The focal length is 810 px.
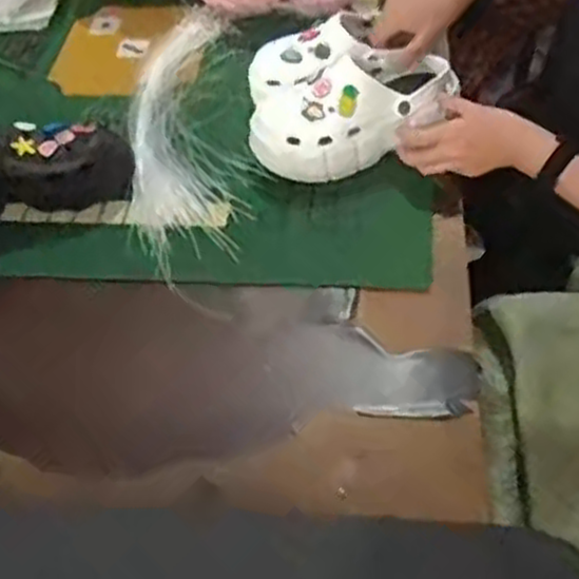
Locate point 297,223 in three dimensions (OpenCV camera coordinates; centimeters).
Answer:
(1.0, -7.6, 93.1)

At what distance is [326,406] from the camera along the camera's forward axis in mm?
791

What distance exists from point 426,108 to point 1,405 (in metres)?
0.572

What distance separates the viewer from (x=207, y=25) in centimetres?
116.5

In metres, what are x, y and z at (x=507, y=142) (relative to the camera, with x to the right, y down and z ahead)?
(0.245, -0.164, 0.903)

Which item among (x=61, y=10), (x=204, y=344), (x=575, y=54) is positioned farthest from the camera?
(x=61, y=10)

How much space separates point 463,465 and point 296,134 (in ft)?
1.372

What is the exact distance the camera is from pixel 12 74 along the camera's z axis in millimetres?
1183

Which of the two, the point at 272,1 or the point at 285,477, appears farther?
the point at 272,1

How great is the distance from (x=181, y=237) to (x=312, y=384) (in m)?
0.246

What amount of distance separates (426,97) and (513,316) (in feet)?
0.969

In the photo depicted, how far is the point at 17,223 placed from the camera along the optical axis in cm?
98.4

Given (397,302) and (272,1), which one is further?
(272,1)

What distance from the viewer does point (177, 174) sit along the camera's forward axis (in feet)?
3.279

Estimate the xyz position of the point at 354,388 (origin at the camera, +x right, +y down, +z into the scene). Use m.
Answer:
(0.064, 0.097, 0.796)

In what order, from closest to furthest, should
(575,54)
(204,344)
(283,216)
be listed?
(204,344) < (283,216) < (575,54)

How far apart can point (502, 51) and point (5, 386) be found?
32.04 inches

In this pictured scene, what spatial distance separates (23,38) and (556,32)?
0.775 m

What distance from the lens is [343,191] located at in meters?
0.958

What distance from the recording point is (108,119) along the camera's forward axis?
108.6 cm

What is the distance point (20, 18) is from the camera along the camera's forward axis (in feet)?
4.035

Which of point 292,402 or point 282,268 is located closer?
point 292,402

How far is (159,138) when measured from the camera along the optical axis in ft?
3.411
